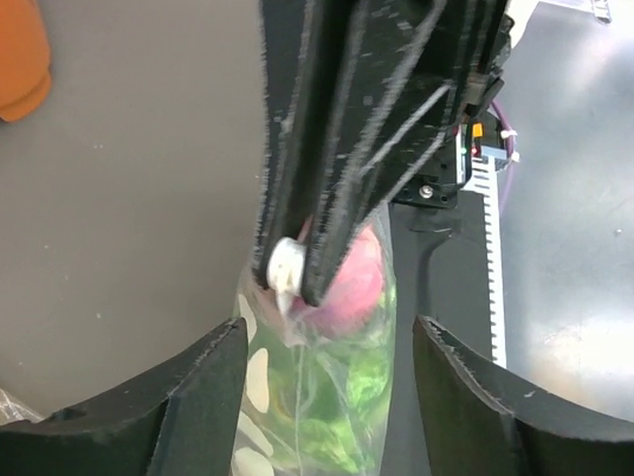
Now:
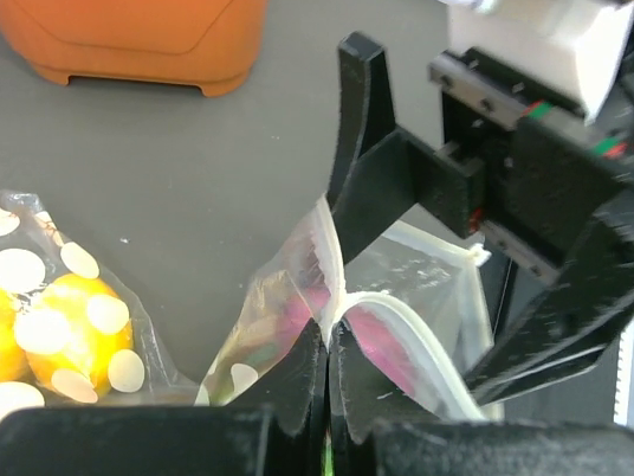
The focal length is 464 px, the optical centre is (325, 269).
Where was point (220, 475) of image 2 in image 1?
on the gripper
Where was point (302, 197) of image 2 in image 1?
[142, 202]
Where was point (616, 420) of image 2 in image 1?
[497, 331]
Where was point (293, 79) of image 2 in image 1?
[104, 73]
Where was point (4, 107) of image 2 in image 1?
out of view
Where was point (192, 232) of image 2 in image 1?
[33, 276]
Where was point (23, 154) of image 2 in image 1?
out of view
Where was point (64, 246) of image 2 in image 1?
out of view
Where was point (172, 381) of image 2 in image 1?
hidden
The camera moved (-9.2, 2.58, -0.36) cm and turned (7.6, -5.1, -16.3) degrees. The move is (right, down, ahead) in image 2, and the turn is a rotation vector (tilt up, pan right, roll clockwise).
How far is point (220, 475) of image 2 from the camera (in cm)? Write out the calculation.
In image 1: it moves with the camera, so can't triangulate
Depth by eye ≈ 3.2 cm
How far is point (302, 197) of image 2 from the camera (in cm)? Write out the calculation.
In image 1: (142, 202)
Lens distortion: small
Corrected for the turn = (142, 202) rotated by (-7.6, 5.1, 16.3) degrees = (207, 224)
Disparity in x = 207 - 302 = -95 px
Pixels from centre = 207 - 325 = -118 px
Depth = (focal length × move right - pixels from centre × move ahead) / disparity = (464 × (-9.2) - (-118) × (-0.36)) / (-95) = (-4268.8 - 42.48) / (-95) = -4311.28 / (-95) = 45.4 cm
